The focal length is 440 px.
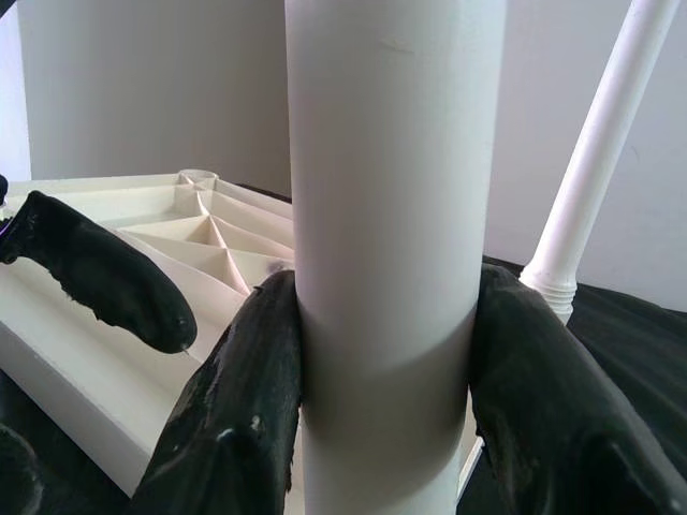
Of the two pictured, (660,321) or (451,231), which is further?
(660,321)

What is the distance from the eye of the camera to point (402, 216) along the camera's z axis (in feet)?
0.215

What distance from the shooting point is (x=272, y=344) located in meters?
0.067

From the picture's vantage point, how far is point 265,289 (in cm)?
8.2

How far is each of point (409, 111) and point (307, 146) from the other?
0.017 metres

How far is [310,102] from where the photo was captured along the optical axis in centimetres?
6.7

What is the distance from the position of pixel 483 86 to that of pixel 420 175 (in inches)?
0.66

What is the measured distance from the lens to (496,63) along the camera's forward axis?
0.066m

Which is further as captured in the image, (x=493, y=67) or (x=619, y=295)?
(x=619, y=295)

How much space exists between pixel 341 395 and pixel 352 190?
1.40 inches

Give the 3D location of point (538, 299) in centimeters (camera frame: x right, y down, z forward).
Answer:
(3.3, 0.8, 7.3)

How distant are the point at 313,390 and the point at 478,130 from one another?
0.173 ft

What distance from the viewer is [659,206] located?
1.647 feet

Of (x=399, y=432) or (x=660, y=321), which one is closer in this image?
(x=399, y=432)

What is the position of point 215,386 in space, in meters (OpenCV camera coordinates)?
(-0.018, 0.019, 0.061)

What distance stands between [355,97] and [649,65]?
0.321 meters

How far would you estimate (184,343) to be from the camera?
0.589ft

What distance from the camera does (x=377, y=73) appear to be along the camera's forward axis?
6.1 centimetres

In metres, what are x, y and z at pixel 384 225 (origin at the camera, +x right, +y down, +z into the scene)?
(0.006, -0.004, 0.066)

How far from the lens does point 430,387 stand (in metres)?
0.074
